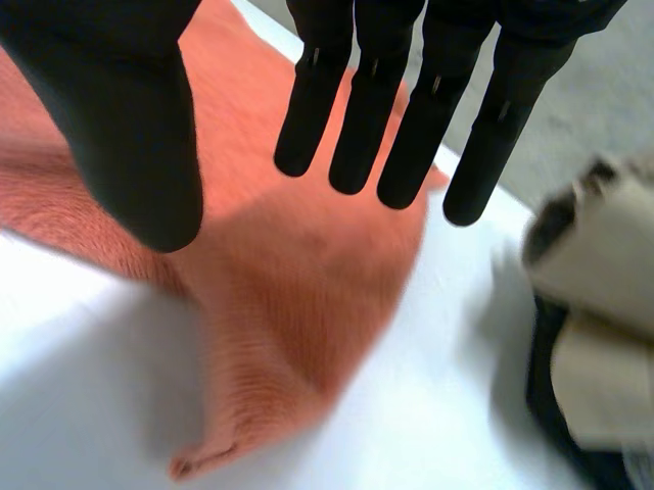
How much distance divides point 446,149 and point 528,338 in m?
0.37

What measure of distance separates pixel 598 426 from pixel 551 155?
1.593 feet

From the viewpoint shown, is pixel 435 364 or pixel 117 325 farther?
pixel 435 364

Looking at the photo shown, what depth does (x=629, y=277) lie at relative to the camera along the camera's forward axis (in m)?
0.14

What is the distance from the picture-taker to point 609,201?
135mm

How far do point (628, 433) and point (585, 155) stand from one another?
491 millimetres

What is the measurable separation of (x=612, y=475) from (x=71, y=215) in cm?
26.7

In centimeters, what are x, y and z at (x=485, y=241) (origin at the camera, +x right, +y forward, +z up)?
(15.1, 37.2, 0.0)

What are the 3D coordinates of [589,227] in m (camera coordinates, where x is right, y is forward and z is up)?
(0.094, 0.141, 0.005)

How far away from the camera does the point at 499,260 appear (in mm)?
353

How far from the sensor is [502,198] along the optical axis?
51.5cm

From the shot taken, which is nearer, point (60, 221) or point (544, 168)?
point (60, 221)

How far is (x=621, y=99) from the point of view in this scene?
0.49 metres

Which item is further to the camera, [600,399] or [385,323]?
[385,323]

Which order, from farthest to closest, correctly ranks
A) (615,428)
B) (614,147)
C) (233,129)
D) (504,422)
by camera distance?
(614,147) → (233,129) → (504,422) → (615,428)

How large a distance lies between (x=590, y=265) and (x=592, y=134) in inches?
18.48

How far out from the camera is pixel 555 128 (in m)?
0.53

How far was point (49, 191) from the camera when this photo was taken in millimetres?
171

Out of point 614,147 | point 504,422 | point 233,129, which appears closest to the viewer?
point 504,422

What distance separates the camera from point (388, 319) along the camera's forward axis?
22.3 cm

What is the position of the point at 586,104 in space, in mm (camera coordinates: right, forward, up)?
(335, 508, 175)

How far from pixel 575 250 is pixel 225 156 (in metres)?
0.20

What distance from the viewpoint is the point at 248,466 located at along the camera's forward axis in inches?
5.62
